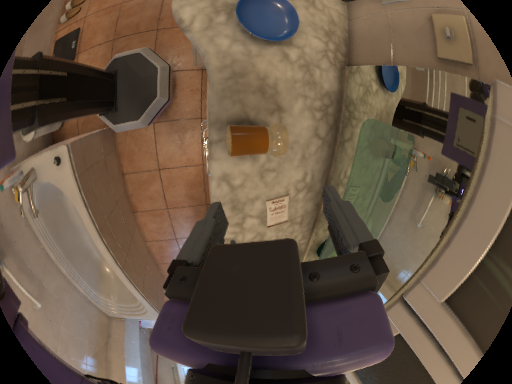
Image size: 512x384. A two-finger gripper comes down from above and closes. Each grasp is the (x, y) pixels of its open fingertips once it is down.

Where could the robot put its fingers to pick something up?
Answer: [[255, 157], [256, 120]]

